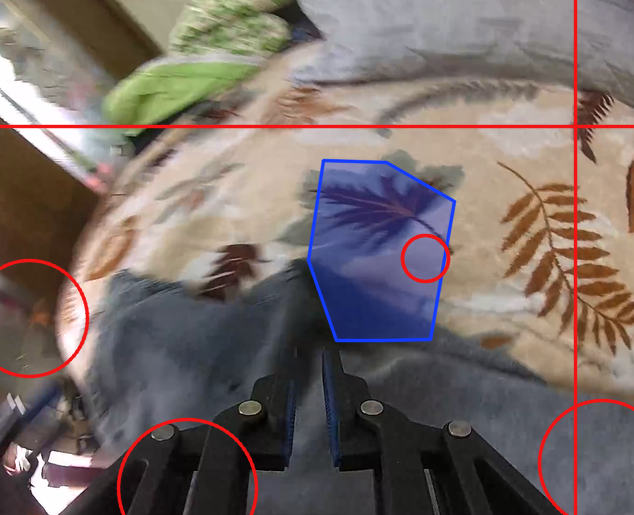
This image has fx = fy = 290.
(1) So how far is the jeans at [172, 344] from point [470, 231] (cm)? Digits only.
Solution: 24.3
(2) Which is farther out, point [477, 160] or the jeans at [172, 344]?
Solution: point [477, 160]
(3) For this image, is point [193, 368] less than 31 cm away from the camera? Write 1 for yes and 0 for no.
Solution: 1
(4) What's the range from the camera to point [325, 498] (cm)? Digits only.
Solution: 11.7
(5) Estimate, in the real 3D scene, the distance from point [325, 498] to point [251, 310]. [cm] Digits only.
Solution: 12.8
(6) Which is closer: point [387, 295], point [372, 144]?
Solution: point [387, 295]
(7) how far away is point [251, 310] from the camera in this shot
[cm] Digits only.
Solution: 18.2
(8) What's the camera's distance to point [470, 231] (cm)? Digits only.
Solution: 19.8
